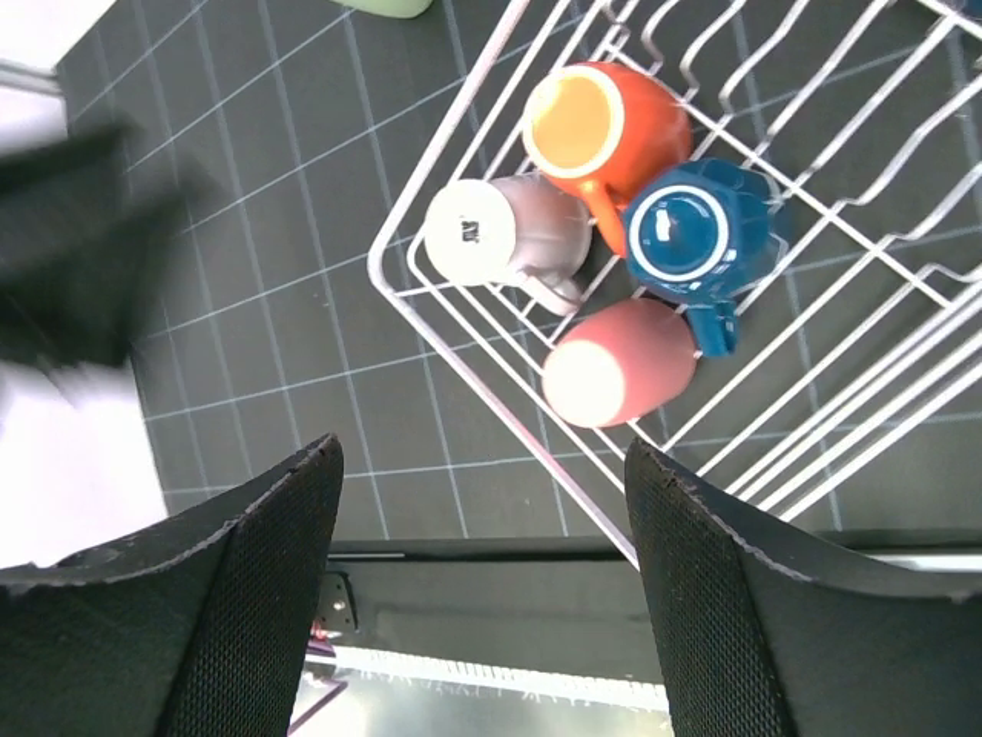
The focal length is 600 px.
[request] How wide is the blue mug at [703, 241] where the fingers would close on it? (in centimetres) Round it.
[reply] 8 centimetres
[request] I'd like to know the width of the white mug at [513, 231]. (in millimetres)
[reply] 75 millimetres
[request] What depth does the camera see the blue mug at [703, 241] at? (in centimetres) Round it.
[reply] 29 centimetres
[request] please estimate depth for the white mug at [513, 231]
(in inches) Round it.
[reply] 14 inches
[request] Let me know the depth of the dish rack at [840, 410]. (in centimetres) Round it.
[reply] 39 centimetres
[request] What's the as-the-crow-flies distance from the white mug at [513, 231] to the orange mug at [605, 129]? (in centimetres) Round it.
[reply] 8 centimetres
